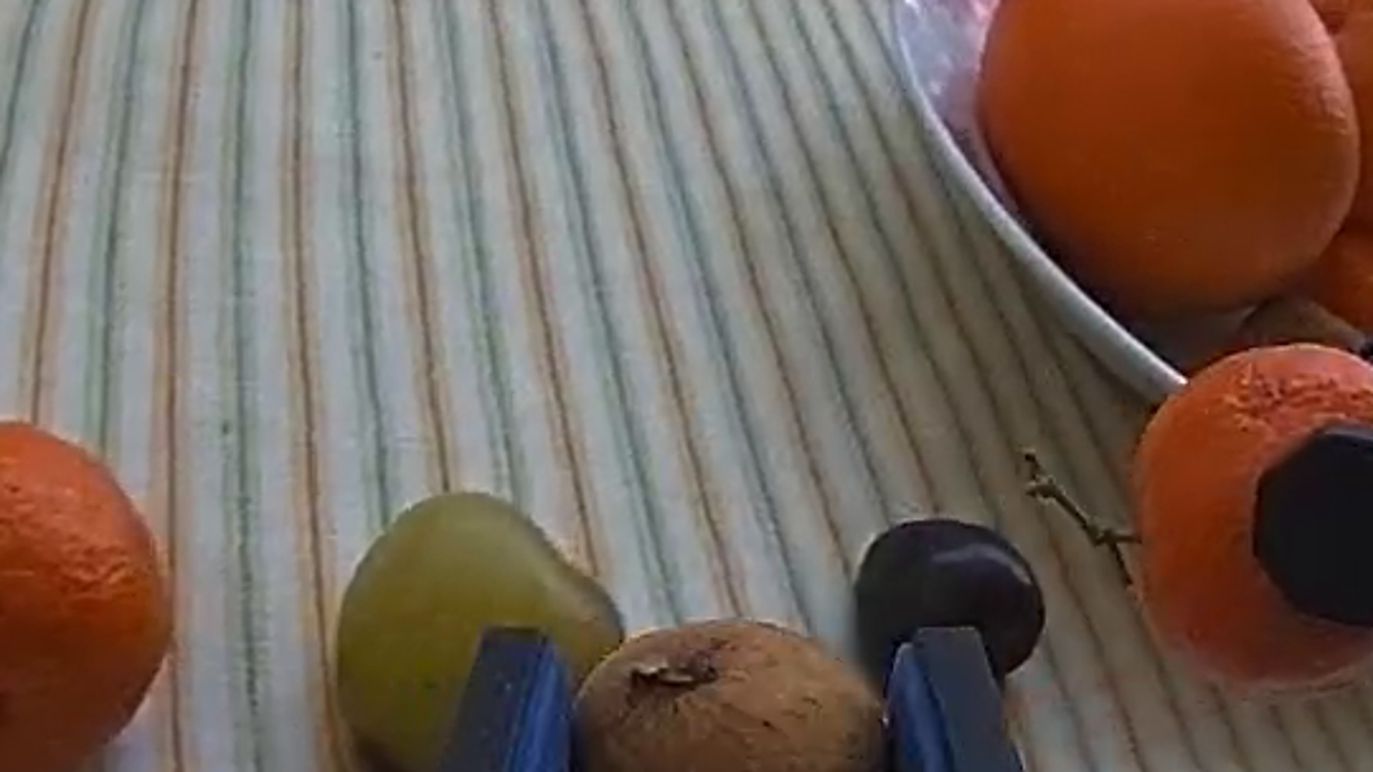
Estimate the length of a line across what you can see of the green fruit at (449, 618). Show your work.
Physical size ≈ 2.9 cm
Edges: (336, 688), (559, 552)
Size in pixels = √((559 - 336)² + (688 - 552)²) = 261 px
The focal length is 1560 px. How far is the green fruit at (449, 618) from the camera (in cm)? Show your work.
Depth = focal length · physical size / size in pixels = 1560 · 2.9 / 261 = 17.3 cm
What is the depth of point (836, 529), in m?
0.226
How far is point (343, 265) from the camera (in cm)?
22.9
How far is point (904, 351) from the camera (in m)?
0.261
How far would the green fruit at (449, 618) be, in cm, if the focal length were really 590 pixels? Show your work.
Depth = focal length · physical size / size in pixels = 590 · 2.9 / 261 = 6.6 cm
